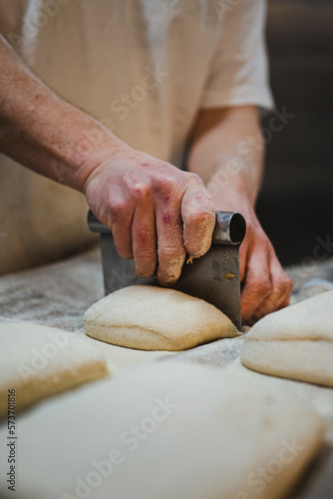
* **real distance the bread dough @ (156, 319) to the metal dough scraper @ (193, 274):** 2.8 in
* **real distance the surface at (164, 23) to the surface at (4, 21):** 9.9 in
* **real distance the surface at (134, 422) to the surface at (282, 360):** 5.8 in
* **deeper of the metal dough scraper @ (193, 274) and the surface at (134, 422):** The metal dough scraper @ (193, 274)
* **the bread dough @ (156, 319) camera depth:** 28.0 in
